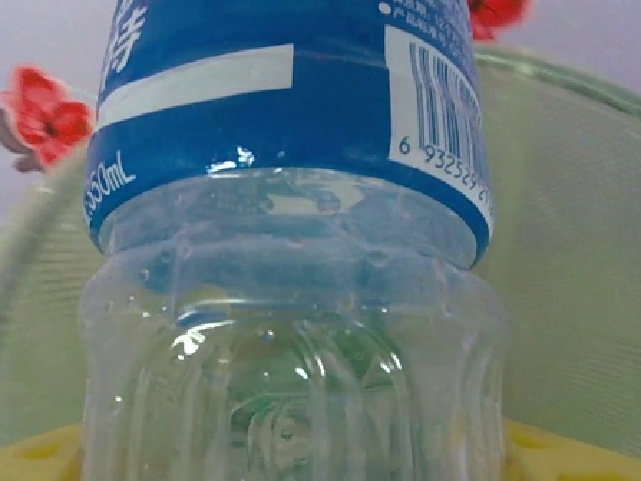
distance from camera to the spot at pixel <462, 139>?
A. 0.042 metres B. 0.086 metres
B
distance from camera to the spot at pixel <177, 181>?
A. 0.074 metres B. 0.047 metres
A
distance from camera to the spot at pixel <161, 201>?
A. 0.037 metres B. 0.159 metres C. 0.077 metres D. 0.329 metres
C
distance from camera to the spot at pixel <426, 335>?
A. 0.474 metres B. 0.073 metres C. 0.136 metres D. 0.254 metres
B
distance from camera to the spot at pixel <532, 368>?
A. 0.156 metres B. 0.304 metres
B
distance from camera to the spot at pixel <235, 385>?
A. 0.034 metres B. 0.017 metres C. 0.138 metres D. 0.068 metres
D
